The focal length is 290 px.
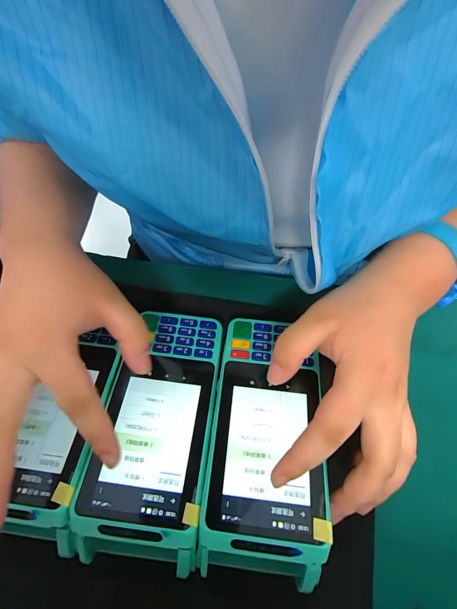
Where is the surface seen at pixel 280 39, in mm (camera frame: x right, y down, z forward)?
(24, -122, 134)

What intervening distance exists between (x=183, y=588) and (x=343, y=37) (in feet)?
1.39

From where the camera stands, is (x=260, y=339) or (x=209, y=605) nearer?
(x=260, y=339)

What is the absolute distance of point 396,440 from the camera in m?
0.16

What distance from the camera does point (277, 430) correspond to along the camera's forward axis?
0.19m

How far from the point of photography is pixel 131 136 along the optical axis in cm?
15.8

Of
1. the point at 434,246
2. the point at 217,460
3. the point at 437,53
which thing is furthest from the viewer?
the point at 434,246

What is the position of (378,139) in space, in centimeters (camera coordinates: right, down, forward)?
(7.4, -8.2, 14.5)

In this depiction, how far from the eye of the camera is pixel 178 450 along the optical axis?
187 millimetres

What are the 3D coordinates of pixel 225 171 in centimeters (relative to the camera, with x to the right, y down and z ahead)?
(-0.2, -7.6, 16.6)

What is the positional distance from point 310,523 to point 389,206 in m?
0.19

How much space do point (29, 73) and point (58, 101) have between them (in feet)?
0.05

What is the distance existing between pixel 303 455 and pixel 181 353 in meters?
0.11

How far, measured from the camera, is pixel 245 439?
189 mm

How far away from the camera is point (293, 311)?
0.28 meters

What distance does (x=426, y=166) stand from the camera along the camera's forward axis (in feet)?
0.52

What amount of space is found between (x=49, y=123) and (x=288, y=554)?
0.861 ft

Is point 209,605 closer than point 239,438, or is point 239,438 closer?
point 239,438

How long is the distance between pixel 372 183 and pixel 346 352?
0.314 feet

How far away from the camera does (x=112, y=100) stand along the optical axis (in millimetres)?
149

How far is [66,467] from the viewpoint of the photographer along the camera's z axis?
0.591ft

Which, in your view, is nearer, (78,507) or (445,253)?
(78,507)

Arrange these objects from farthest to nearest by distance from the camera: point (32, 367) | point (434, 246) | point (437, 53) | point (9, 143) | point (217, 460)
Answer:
1. point (9, 143)
2. point (434, 246)
3. point (217, 460)
4. point (32, 367)
5. point (437, 53)
